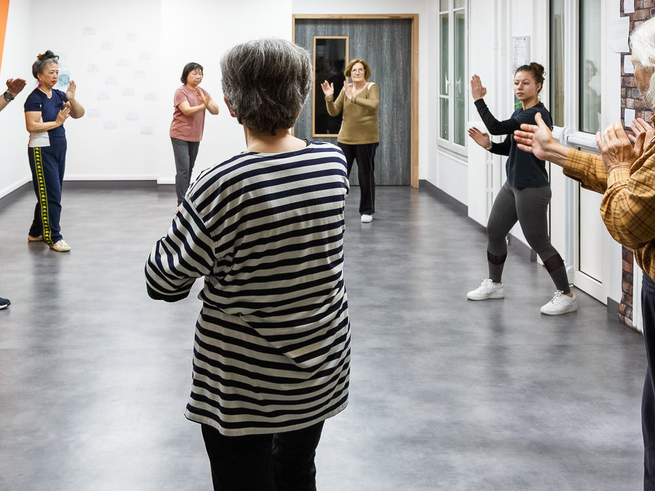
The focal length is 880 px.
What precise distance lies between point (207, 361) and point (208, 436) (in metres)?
0.17

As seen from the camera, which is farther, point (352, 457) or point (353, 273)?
point (353, 273)

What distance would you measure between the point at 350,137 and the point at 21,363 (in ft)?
16.2

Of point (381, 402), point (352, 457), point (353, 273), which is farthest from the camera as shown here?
point (353, 273)

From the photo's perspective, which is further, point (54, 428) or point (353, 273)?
point (353, 273)

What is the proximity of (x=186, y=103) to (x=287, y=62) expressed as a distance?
697 centimetres

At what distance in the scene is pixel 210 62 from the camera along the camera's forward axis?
413 inches

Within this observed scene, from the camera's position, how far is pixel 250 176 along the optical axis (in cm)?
170

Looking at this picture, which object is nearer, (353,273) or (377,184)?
(353,273)

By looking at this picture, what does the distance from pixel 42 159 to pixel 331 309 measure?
215 inches

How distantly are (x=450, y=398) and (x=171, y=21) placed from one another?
7.75m

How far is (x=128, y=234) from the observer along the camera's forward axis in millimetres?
7691

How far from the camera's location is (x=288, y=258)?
5.75ft

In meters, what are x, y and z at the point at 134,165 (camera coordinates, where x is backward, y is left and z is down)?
(-11.03, 2.42, -1.00)

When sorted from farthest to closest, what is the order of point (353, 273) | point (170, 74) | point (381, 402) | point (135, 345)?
point (170, 74)
point (353, 273)
point (135, 345)
point (381, 402)

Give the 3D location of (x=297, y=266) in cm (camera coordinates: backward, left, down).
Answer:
(-176, 6, 4)

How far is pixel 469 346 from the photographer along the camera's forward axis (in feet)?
14.6

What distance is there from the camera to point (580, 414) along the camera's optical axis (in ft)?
11.5

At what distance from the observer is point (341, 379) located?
1.92 meters

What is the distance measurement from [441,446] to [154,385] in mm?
1339

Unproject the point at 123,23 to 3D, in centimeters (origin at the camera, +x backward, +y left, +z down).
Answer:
(-1068, 248, -270)

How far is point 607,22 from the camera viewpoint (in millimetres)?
5036

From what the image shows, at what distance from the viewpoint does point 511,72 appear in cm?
717
